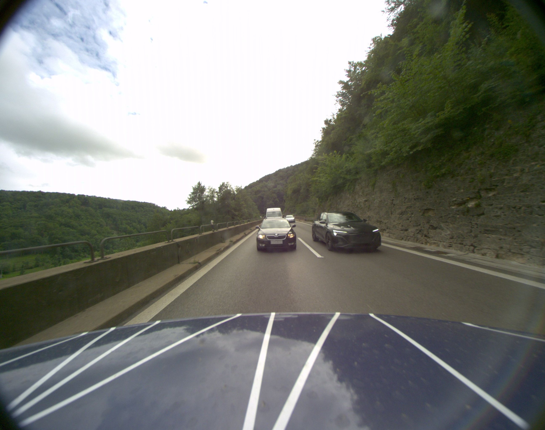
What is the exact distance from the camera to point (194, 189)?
74968mm

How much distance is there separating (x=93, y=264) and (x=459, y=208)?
1058cm

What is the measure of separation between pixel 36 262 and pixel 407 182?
12.8m

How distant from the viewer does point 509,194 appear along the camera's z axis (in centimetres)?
544

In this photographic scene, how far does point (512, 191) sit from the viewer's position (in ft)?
17.6

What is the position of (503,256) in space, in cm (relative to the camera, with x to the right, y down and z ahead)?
(629, 107, 523)

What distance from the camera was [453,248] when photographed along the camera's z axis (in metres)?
6.69

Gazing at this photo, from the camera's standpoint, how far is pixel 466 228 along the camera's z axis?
21.0ft

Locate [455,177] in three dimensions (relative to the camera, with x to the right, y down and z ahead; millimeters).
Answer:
(6872, -1489, 7235)

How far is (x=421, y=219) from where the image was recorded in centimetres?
843

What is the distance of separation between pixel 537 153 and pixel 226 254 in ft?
33.9

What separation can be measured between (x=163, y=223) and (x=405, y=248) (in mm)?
79393

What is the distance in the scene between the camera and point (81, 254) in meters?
3.33

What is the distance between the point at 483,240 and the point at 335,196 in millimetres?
16877

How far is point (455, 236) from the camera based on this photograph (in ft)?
22.0

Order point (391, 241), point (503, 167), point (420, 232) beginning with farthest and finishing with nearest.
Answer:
point (391, 241) → point (420, 232) → point (503, 167)

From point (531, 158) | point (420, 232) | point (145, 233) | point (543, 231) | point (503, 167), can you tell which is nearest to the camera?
point (543, 231)

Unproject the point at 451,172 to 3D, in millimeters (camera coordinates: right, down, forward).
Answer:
(6862, -1739, 7400)

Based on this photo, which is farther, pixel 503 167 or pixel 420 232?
pixel 420 232

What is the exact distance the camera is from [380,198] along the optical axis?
12.3 meters

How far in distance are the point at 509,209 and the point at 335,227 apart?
5251mm

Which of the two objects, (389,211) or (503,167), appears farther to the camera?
(389,211)

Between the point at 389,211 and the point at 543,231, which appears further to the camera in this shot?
the point at 389,211
